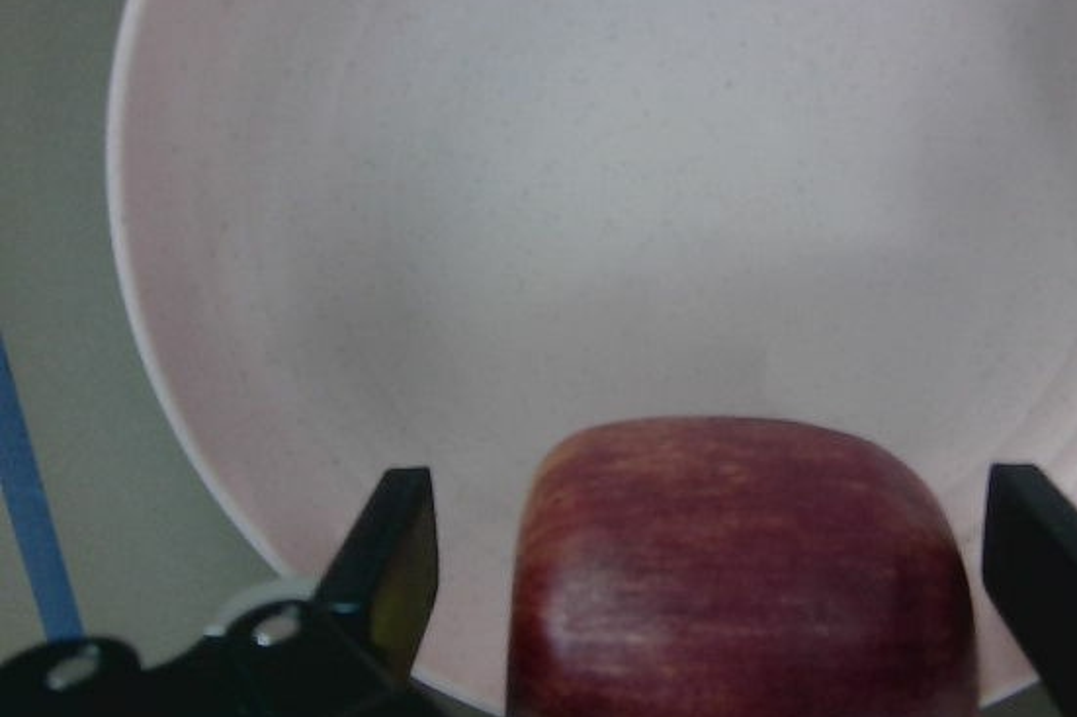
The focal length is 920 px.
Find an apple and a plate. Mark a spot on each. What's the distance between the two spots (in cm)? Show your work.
Apple: at (732, 577), depth ~ 11.9 cm
Plate: at (536, 122), depth ~ 16.4 cm
Offset in the image plane ~ 7.3 cm
Depth offset = 16.4 - 11.9 = 4.5 cm
Straight-line distance = sqrt(offset in the image plane**2 + depth offset**2) = sqrt(7.3**2 + 4.5**2) = 8.6 cm
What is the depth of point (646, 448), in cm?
13.8
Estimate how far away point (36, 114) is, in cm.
17.5
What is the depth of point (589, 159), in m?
0.165
